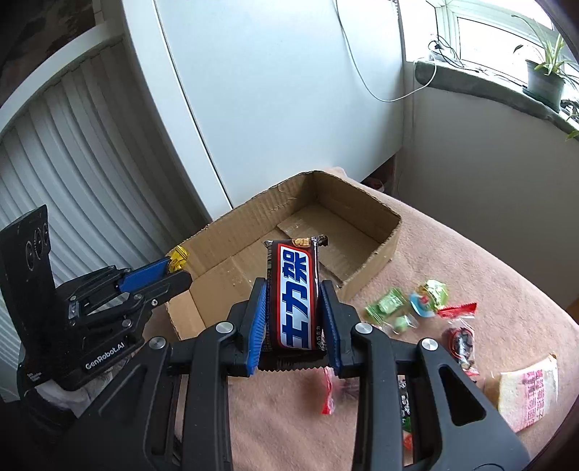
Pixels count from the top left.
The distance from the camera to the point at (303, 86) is 326 millimeters.
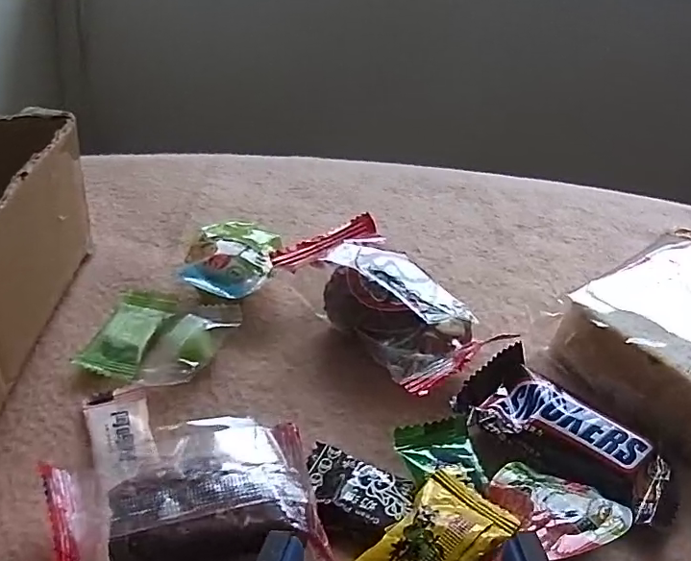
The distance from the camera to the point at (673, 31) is 681 millimeters.
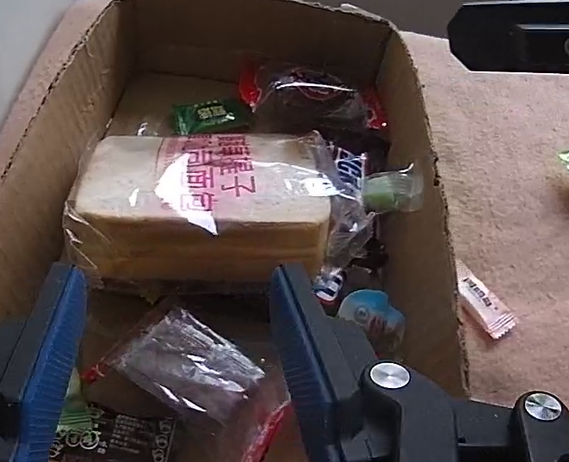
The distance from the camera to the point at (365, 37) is 296 millimeters.
